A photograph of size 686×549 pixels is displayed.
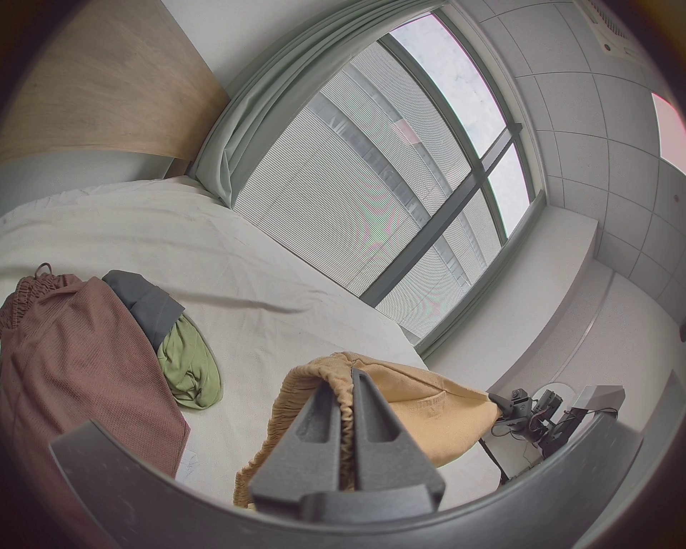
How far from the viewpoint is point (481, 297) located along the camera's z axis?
5.953 feet

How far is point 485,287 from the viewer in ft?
5.886

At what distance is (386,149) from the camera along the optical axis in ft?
3.695

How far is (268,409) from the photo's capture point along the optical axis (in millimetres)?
274

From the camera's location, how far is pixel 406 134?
3.633ft

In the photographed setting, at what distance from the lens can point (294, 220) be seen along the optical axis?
3.771 feet

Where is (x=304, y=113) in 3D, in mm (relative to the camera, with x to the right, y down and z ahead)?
(-223, -956, 867)

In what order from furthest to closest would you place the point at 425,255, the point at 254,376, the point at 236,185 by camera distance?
the point at 425,255, the point at 236,185, the point at 254,376

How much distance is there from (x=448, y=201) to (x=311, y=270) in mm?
1344

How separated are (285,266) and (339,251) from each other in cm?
56.3

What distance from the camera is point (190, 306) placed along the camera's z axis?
0.313 meters

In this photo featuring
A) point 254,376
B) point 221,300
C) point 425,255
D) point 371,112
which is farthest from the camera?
point 425,255

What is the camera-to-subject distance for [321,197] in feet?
3.740

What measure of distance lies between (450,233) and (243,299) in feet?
5.572

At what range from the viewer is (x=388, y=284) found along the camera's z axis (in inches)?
59.71

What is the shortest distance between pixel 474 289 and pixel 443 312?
434 millimetres

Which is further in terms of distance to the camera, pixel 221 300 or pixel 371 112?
pixel 371 112

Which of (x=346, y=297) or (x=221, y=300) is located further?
(x=346, y=297)

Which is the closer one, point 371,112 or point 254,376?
point 254,376

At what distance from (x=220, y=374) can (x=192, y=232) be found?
1.578 ft

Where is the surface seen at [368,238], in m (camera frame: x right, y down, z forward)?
(0.201, -0.280, 1.397)

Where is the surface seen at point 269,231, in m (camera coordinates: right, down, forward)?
(-0.469, -0.280, 1.121)

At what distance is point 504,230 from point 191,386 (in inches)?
110.19
